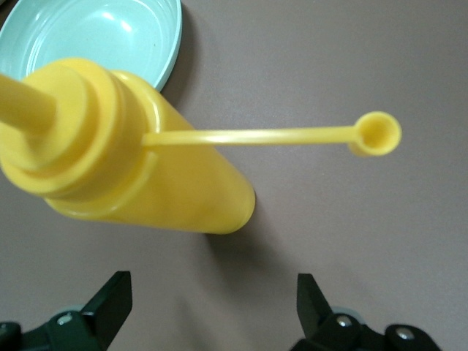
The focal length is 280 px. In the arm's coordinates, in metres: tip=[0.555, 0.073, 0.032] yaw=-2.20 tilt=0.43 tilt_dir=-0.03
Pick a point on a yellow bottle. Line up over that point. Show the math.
Yellow bottle: pixel (77, 118)
Going straight down, the gripper lands at: (233, 273)
Error right in the image ≈ 0.002 m
Error up in the image ≈ 0.050 m
Image right, in the arm's axes = (cos(yaw), sin(yaw)) = (cos(-2.20), sin(-2.20)) = (-0.589, -0.808)
Image up, in the arm's axes = (-sin(yaw), cos(yaw)) = (0.808, -0.589)
Move = error right × image right + error up × image up = 0.002 × (-0.589, -0.808) + 0.050 × (0.808, -0.589) = (0.039, -0.031) m
New position = tip + move = (0.555, 0.073) + (0.039, -0.031) = (0.594, 0.042) m
Distance to move = √(0.039² + (-0.031)²) = 0.050 m
Already lined up (within 0.02 m)? 0.050 ≥ 0.02, so no
